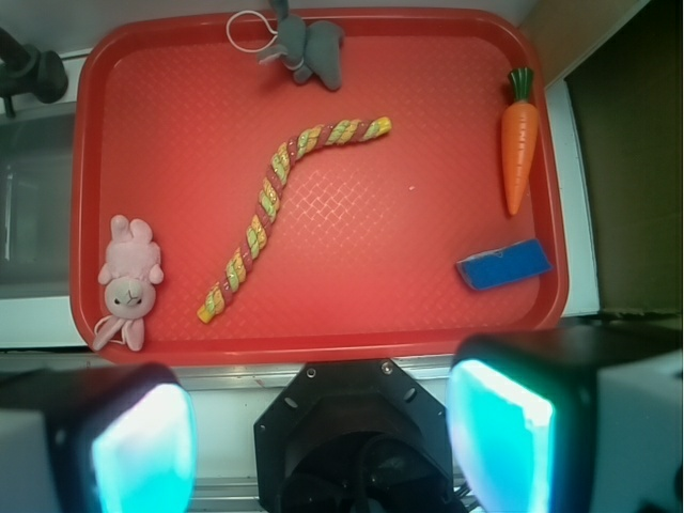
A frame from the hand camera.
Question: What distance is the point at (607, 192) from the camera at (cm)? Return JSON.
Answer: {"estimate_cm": 28.5}

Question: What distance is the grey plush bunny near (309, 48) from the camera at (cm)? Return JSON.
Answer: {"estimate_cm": 28.5}

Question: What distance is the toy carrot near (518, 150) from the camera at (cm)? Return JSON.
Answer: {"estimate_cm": 28.2}

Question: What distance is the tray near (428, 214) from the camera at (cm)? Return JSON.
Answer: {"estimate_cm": 29.7}

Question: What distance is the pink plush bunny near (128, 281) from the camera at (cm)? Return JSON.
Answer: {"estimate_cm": 26.8}

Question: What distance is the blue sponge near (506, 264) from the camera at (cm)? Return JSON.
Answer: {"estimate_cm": 27.7}

